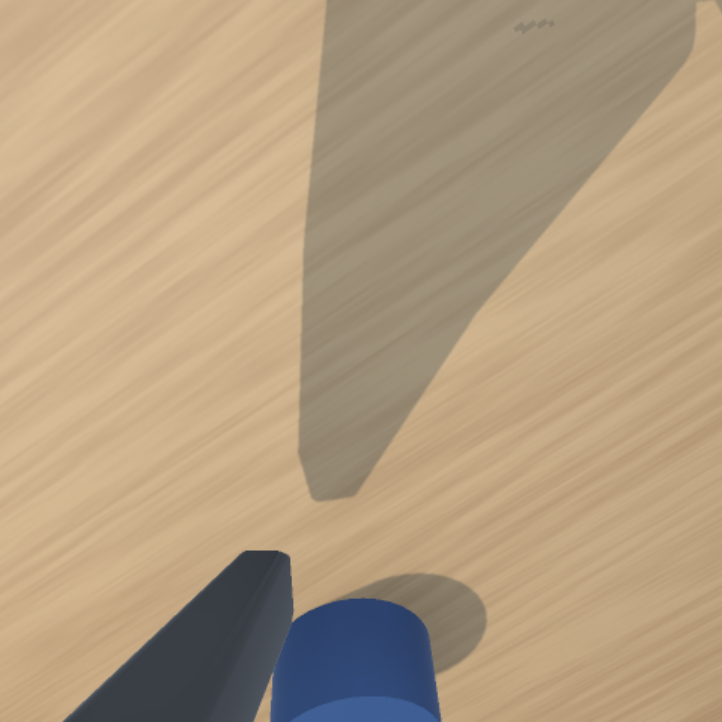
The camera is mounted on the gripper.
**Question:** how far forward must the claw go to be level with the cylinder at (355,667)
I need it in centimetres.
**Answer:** 1.2 cm.

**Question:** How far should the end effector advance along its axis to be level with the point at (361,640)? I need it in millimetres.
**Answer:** 18 mm.

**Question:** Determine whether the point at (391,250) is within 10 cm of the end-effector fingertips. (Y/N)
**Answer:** Y.

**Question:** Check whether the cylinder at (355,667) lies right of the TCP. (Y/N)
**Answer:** N.

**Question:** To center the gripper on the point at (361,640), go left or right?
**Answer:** Left.

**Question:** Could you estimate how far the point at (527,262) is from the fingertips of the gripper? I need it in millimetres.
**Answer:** 52 mm.

